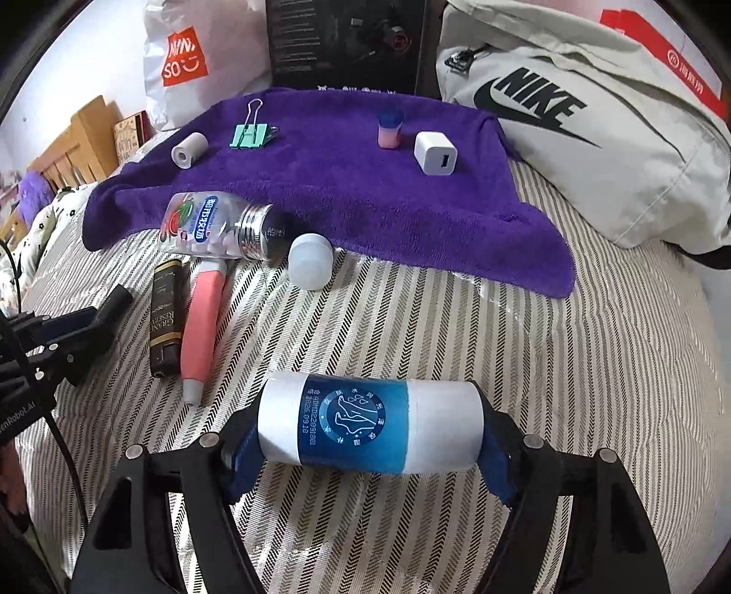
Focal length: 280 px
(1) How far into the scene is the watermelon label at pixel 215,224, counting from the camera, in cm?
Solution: ~12.6 cm.
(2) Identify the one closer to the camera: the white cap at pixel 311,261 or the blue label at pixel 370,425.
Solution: The blue label.
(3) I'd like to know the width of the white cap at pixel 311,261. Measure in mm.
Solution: ~22 mm.
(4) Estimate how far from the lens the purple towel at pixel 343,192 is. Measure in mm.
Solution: ~132 mm.
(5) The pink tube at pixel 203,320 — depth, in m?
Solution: ~0.123 m.
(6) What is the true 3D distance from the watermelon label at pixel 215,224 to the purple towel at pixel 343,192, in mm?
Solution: ~69 mm.
